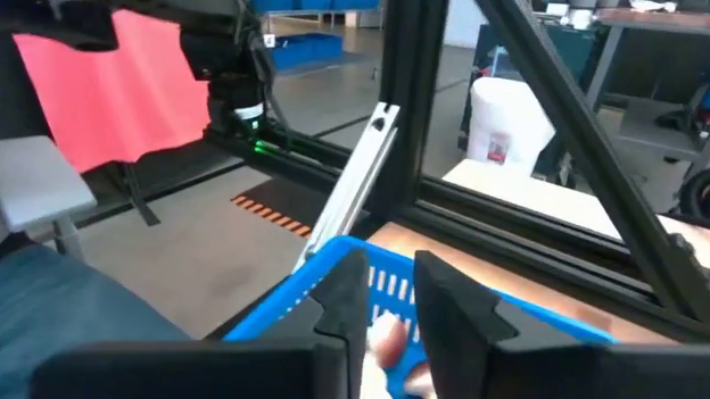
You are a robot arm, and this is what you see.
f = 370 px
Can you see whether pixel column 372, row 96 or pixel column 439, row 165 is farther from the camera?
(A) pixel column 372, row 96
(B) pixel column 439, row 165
A
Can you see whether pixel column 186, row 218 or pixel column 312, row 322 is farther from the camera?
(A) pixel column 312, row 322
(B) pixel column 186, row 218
B
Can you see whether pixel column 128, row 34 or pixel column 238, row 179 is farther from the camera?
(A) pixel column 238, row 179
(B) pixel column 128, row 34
A
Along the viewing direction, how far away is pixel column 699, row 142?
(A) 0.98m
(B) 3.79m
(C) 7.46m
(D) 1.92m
D
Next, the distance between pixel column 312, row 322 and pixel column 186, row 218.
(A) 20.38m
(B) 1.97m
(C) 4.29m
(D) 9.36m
B
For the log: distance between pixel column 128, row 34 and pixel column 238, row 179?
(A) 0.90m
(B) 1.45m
A
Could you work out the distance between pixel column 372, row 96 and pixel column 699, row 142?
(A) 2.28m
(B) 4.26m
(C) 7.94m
A
